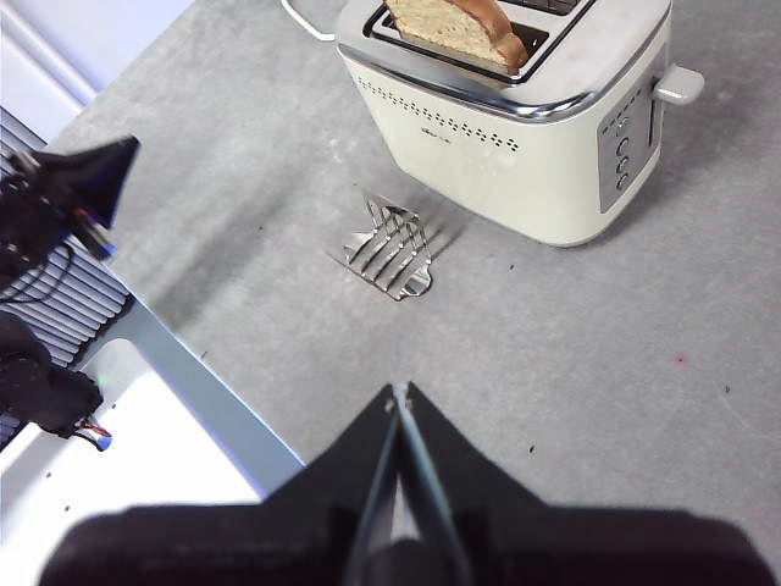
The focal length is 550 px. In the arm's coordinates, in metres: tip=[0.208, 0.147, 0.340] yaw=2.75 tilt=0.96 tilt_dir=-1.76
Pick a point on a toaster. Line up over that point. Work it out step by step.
Toaster: at (546, 147)
Spot straight below the gripper: (522, 571)
Offset right in the picture ≈ 0.055 m
Offset up in the picture ≈ 0.240 m
Picture right, in the arm's axes = (cos(yaw), sin(yaw)) = (cos(2.75), sin(2.75)) = (-0.924, 0.382)
Picture up, in the arm's axes = (-sin(yaw), cos(yaw)) = (-0.382, -0.924)
Move = offset right × picture right + offset up × picture up = 0.055 × (-0.924, 0.382) + 0.240 × (-0.382, -0.924) = (-0.143, -0.201) m
Target = tip + move = (0.208, 0.147) + (-0.143, -0.201) = (0.065, -0.054) m
Distance to move = √((-0.143)² + (-0.201)²) = 0.247 m
Already lined up (within 0.02 m)? 0.247 ≥ 0.02, so no
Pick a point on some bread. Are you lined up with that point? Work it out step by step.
Bread: at (465, 29)
Spot straight below the gripper: (522, 571)
Offset right in the picture ≈ 0.013 m (as if seen from straight overhead; perspective puts the point's pixel left of the landing spot)
Offset up in the picture ≈ 0.299 m
Picture right, in the arm's axes = (cos(yaw), sin(yaw)) = (cos(2.75), sin(2.75)) = (-0.924, 0.382)
Picture up, in the arm's axes = (-sin(yaw), cos(yaw)) = (-0.382, -0.924)
Move = offset right × picture right + offset up × picture up = 0.013 × (-0.924, 0.382) + 0.299 × (-0.382, -0.924) = (-0.126, -0.271) m
Target = tip + move = (0.208, 0.147) + (-0.126, -0.271) = (0.082, -0.124) m
Distance to move = √((-0.126)² + (-0.271)²) = 0.299 m
Lined up (within 0.02 m)? 0.299 ≥ 0.02, so no
